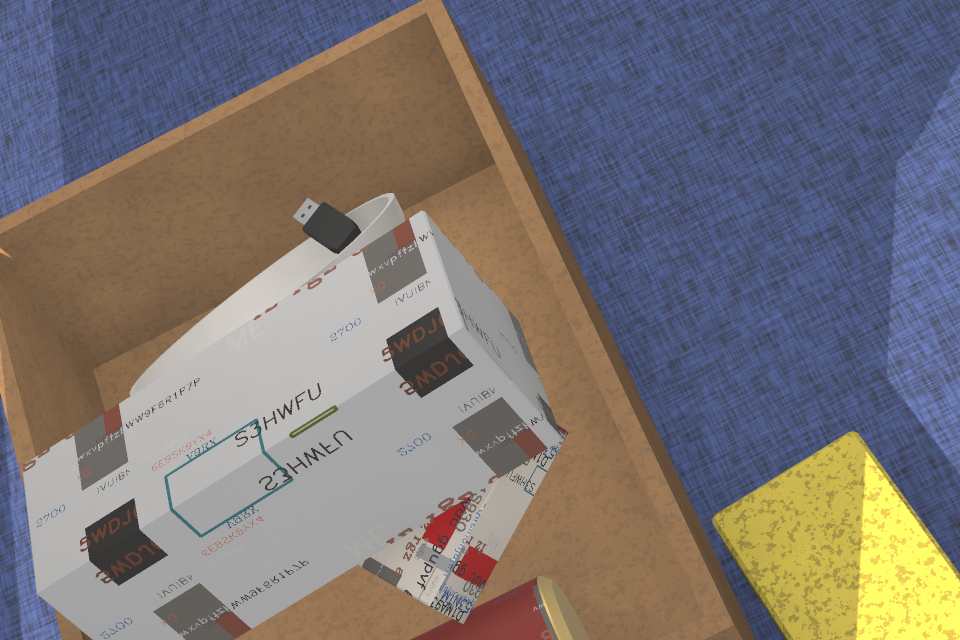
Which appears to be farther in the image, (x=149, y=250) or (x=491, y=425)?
(x=149, y=250)

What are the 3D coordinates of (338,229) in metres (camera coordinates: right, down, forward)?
(-0.067, -0.043, 1.160)

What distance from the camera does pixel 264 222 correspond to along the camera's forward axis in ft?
4.029

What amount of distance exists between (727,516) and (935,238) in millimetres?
180

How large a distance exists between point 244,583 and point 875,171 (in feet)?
1.232

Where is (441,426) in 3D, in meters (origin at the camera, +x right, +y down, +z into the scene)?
(-0.015, 0.042, 0.973)

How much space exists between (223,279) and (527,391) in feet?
1.018

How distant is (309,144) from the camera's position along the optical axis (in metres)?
1.198

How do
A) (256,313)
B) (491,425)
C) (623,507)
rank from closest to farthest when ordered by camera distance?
(491,425) → (623,507) → (256,313)

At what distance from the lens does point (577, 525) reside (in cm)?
111.3

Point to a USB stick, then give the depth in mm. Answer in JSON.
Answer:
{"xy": [327, 225], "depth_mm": 1165}

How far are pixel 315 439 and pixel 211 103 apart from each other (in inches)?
16.91

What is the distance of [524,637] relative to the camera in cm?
100.4

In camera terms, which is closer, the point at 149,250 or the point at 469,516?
the point at 469,516

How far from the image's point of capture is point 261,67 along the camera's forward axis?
1351mm

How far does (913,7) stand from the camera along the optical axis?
121.4 cm

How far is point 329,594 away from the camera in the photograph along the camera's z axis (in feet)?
3.740

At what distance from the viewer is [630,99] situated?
1.246 m
